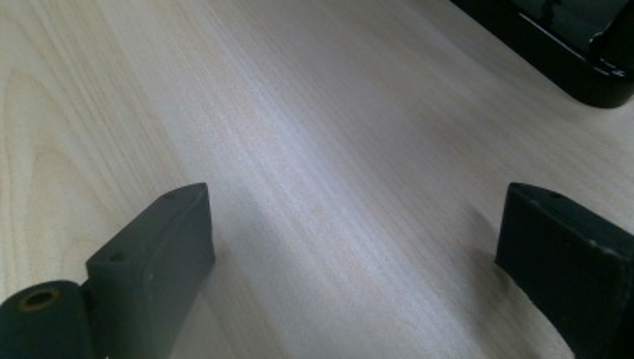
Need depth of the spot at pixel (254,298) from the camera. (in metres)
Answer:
About 0.097 m.
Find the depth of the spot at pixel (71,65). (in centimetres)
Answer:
About 14.2 cm.
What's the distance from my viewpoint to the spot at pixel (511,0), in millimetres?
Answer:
About 133 mm.
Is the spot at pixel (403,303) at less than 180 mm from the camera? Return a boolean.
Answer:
True
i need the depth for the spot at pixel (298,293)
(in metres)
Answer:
About 0.097 m.
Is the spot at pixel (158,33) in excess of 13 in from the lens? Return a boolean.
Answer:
False
